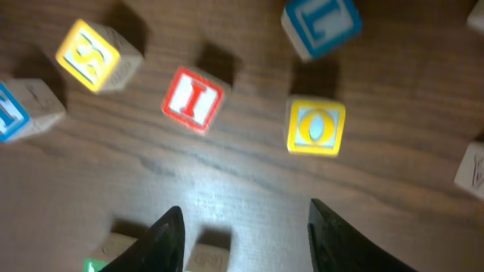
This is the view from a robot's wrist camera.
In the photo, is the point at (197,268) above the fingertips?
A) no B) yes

A

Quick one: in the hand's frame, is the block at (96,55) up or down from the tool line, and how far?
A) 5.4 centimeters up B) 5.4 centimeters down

A

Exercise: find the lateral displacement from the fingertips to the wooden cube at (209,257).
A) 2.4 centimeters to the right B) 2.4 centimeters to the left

B

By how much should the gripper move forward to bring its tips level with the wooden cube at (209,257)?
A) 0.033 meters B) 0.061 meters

B

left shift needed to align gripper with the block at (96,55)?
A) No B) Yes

B

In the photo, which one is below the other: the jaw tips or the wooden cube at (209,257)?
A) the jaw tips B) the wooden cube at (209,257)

B

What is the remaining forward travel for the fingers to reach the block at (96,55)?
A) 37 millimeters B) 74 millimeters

B

